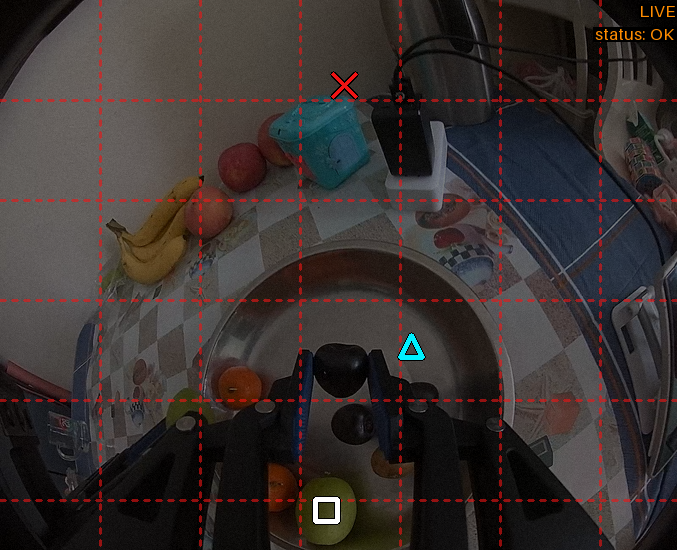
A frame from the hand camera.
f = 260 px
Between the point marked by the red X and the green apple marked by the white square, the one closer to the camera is the green apple marked by the white square.
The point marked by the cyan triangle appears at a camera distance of 17.6 centimetres.
